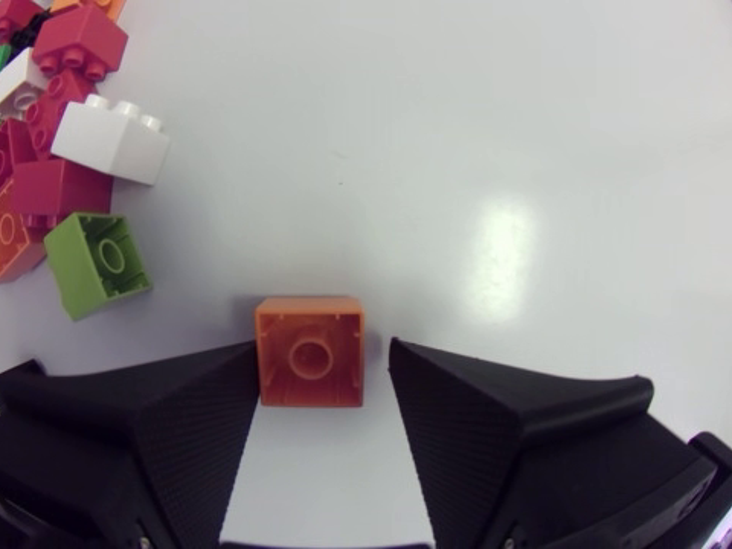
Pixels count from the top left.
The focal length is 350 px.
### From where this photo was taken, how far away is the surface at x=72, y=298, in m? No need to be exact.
0.08 meters

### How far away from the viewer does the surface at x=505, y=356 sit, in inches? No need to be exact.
5 inches

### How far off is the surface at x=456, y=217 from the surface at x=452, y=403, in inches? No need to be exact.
3 inches

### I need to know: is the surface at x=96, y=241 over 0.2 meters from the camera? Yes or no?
no

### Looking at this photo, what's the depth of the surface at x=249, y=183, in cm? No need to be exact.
11 centimeters

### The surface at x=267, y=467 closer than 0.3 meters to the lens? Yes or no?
yes

